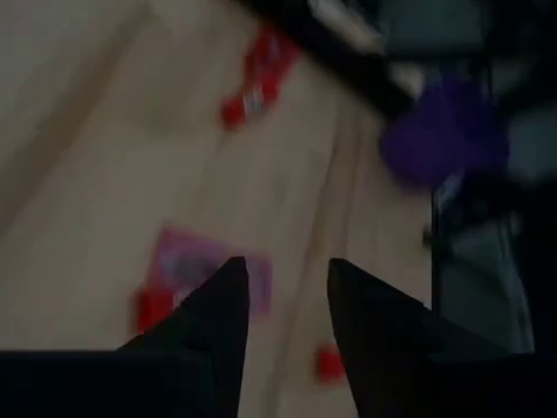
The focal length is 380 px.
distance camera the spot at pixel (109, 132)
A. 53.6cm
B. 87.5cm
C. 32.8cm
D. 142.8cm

C

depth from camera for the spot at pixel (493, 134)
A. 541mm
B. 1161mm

A

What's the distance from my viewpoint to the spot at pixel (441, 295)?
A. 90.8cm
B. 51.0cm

B

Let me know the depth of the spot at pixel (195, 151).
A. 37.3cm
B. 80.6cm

A

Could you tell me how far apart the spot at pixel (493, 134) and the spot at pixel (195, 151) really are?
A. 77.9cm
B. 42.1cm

B

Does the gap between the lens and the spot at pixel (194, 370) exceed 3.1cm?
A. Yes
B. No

A

